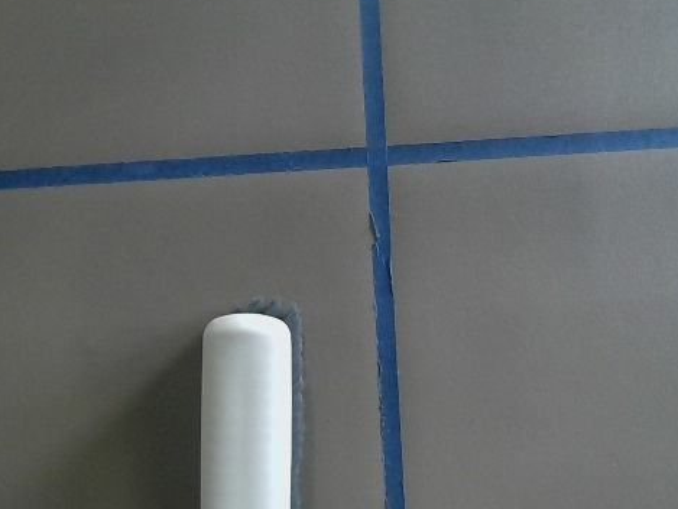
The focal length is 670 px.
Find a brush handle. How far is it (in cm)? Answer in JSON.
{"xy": [247, 346], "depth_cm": 28.8}
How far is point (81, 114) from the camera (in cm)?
34.4
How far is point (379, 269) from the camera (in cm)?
34.3
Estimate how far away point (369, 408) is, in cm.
34.6
